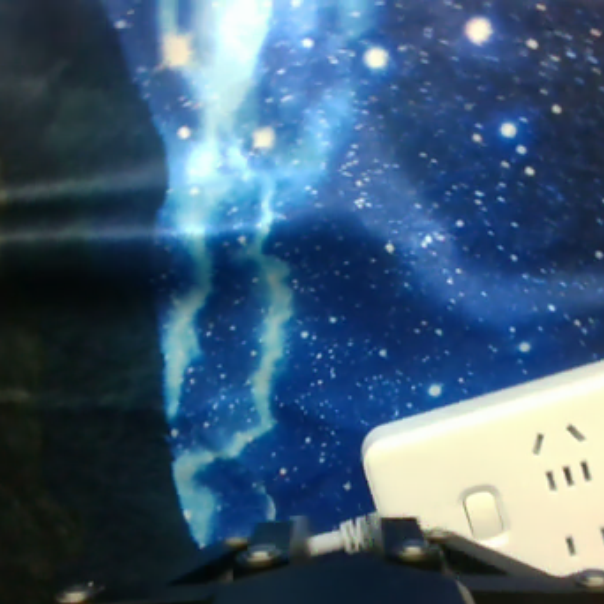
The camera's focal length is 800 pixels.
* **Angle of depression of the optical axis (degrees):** 83°
